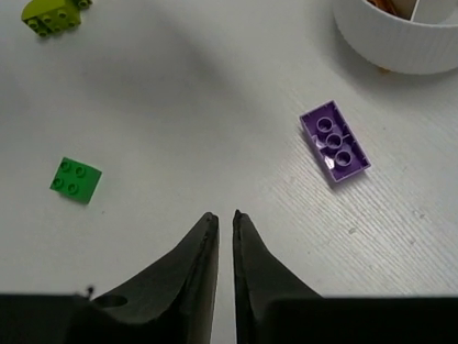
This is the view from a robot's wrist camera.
Q: A list of the two items meant to run from left to right was accidentally written right to left. Which item heads that mistaken list, the purple brick at x=337, y=150 or the green lego at x=57, y=4?
A: The purple brick.
Q: If a waterline drawn on the image rose steadily from its bottom edge, which of the purple brick at x=337, y=150 or the green lego at x=57, y=4 would it reach first?
A: The purple brick.
Q: If this photo were flipped horizontally, would the purple brick at x=337, y=150 appear on the left or right side of the gripper?
A: Left.
